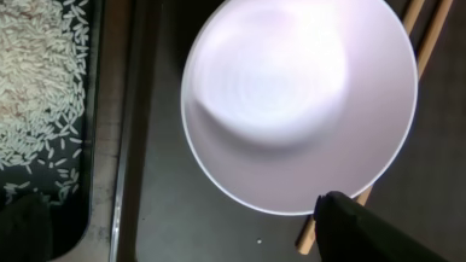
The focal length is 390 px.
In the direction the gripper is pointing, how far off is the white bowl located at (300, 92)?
I'd say 13.6 cm.
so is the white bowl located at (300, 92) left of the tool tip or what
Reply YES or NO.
NO
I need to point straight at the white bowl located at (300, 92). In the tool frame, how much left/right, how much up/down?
It's 7.2 cm right and 4.0 cm down.
